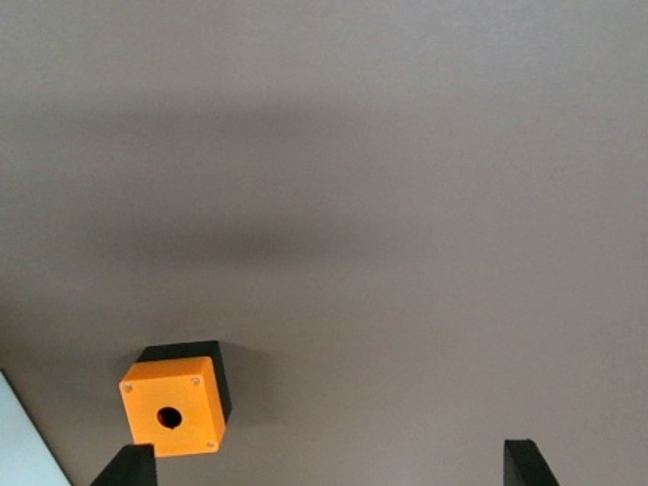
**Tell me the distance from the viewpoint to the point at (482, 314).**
The camera sees the point at (482, 314) at a depth of 53.9 centimetres.

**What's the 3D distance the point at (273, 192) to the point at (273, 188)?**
Measured in 3D, the distance from the point at (273, 192) to the point at (273, 188) is 0.4 centimetres.

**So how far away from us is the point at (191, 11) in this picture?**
The distance between the lens and the point at (191, 11) is 47.3 centimetres.

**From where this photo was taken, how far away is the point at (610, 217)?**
Relative to the camera, the point at (610, 217) sits at a depth of 50.0 centimetres.

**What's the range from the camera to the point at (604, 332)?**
The camera is separated from the point at (604, 332) by 53.6 centimetres.

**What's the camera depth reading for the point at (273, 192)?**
Measured from the camera, the point at (273, 192) is 51.6 centimetres away.

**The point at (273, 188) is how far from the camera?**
From the viewpoint of this photo, the point at (273, 188) is 51.5 centimetres away.

